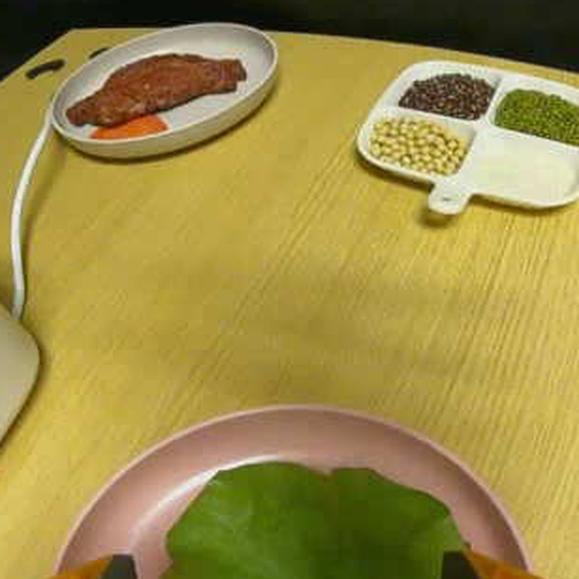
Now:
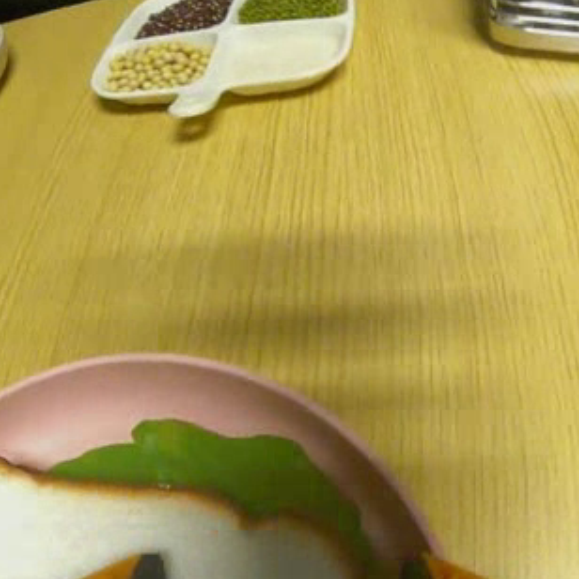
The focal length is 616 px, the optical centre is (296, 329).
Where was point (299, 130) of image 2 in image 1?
[525, 249]
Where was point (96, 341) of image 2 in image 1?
[317, 382]
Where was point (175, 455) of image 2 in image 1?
[367, 500]
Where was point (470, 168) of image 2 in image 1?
out of view
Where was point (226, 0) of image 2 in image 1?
[487, 91]
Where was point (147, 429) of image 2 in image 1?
[343, 472]
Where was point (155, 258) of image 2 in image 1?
[382, 327]
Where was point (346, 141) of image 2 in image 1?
[563, 271]
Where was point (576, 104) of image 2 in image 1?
out of view
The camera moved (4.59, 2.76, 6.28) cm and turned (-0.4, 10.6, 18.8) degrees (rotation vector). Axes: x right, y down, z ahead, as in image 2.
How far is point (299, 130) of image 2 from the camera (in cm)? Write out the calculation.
Same point in image 1: (525, 249)
Lens distortion: too large to triangulate
Depth: about 30.1 cm
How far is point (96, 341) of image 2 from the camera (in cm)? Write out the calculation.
Same point in image 1: (317, 382)
Lens distortion: too large to triangulate
Depth: about 24.7 cm
